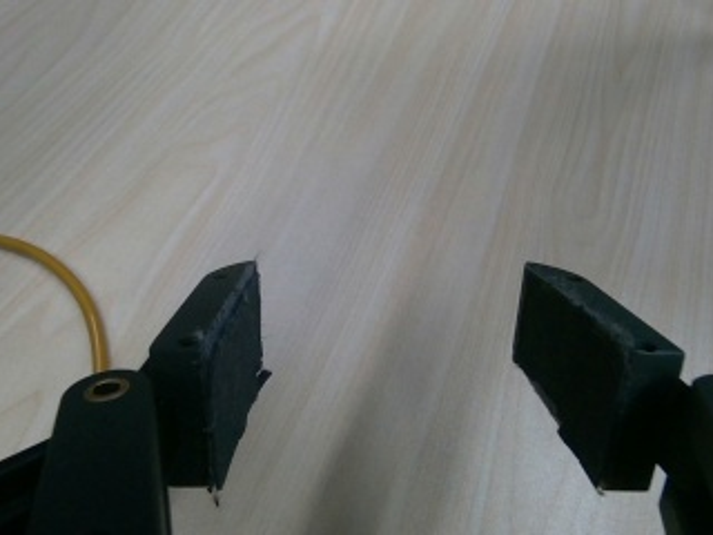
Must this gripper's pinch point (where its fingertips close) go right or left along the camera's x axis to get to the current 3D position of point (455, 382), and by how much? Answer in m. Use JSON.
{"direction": "right", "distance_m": 0.027}

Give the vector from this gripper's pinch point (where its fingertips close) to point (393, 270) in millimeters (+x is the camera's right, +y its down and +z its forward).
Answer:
(6, -5, 79)

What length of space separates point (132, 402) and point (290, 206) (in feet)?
0.494

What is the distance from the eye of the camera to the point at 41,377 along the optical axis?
16.7 centimetres

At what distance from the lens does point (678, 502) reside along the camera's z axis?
0.222 feet

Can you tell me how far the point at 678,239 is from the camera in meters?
0.203

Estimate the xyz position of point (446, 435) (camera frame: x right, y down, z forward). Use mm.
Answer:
(30, 56, 160)

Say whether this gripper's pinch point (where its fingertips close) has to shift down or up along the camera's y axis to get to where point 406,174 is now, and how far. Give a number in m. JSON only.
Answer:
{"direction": "up", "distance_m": 0.048}

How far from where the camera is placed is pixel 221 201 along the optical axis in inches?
8.21

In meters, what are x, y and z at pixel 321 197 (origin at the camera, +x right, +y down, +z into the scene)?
(-0.015, -0.031, 0.210)

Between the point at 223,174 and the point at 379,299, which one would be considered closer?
the point at 379,299

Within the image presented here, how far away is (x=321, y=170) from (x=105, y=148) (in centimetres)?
10.3

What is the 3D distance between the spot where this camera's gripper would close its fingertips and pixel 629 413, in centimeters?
5.4

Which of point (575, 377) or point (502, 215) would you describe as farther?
point (502, 215)

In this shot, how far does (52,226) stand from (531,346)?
0.644ft

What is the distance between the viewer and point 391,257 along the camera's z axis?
0.641ft

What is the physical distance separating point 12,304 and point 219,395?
15.5 centimetres

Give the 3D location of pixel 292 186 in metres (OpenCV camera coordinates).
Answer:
(-0.028, -0.036, 0.213)

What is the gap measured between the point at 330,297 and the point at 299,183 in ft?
0.192

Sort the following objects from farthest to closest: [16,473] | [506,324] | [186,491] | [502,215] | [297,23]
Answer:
1. [297,23]
2. [502,215]
3. [506,324]
4. [186,491]
5. [16,473]

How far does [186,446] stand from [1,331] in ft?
0.489

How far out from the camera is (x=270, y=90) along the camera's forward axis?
0.805ft

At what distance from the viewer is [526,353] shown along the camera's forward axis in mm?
103

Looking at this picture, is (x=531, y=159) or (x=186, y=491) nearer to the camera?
(x=186, y=491)

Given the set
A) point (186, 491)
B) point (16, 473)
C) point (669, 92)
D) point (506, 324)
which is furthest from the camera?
point (669, 92)

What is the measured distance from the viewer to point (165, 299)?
18.4cm

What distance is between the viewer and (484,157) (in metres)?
0.224
